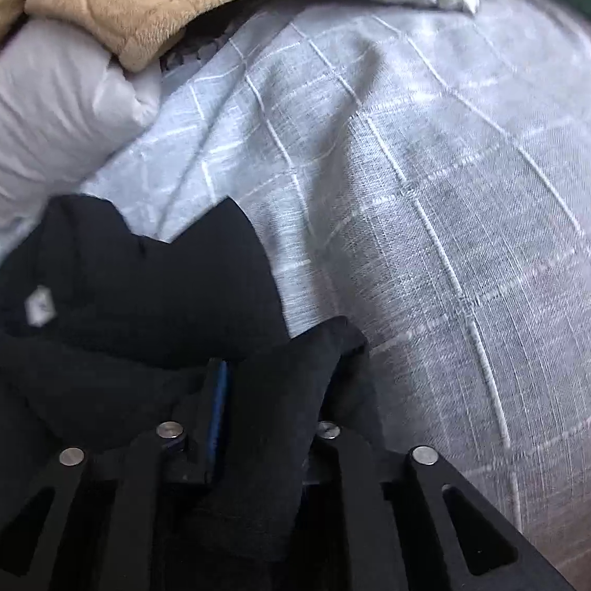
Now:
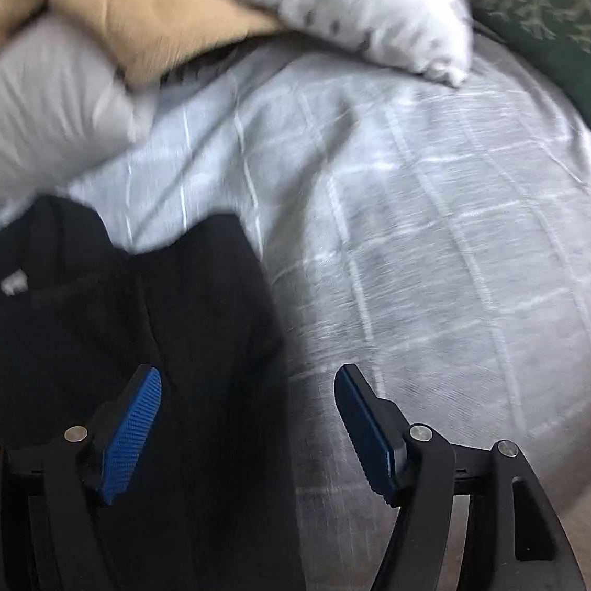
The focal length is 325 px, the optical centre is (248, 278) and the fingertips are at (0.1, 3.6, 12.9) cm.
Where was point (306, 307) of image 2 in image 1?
[374, 262]
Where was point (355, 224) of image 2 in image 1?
[410, 161]
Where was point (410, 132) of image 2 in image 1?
[441, 59]
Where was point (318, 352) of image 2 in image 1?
[399, 314]
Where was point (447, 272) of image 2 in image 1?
[528, 198]
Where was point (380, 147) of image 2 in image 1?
[414, 78]
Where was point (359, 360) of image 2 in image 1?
[451, 317]
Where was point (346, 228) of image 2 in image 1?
[400, 166]
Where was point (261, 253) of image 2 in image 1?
[306, 212]
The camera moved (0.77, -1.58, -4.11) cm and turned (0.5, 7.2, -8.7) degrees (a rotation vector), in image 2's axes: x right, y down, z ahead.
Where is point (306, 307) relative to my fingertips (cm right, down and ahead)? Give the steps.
Same point in image 1: (374, 262)
Lens distortion: too large to triangulate
Depth ≈ 20.7 cm
Right of the camera = (x - centre x) · depth / focal length = (306 - 248) · 20.7 / 325 = 3.7 cm
Down from the camera = (y - centre y) · depth / focal length = (307 - 278) · 20.7 / 325 = 1.8 cm
From the fingertips = (right, down, depth) - fingertips = (3.7, 1.8, 20.7) - (0.1, 3.6, 12.9) = (3.6, -1.8, 7.8) cm
Between the fingers? no
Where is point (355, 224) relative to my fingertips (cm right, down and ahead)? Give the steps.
Same point in image 1: (410, 161)
Lens distortion: too large to triangulate
Depth ≈ 21.1 cm
Right of the camera ≈ 7.3 cm
Down from the camera ≈ -3.7 cm
From the fingertips = (right, down, depth) - fingertips = (7.3, -3.7, 21.1) - (0.1, 3.6, 12.9) = (7.2, -7.3, 8.2) cm
Between the fingers? no
